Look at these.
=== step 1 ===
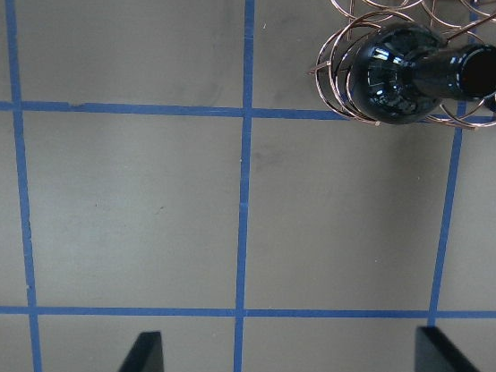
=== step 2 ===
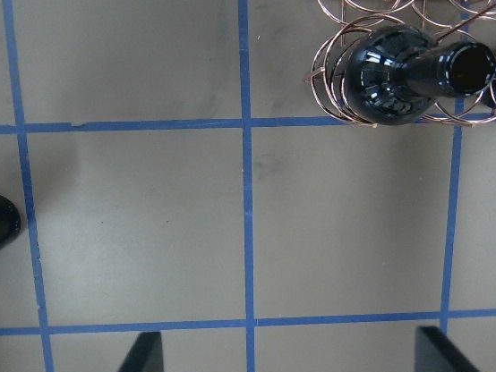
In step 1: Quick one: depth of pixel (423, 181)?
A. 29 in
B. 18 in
B
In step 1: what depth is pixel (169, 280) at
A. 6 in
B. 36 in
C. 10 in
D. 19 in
D
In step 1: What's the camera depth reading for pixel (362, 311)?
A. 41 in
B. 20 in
B
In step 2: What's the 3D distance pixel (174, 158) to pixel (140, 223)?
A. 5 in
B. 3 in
B
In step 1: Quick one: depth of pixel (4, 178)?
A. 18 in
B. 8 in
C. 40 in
A
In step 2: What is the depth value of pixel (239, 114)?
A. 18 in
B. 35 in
A
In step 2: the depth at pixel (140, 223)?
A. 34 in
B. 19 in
B
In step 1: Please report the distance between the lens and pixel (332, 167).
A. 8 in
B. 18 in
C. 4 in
B
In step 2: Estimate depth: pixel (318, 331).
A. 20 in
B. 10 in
A
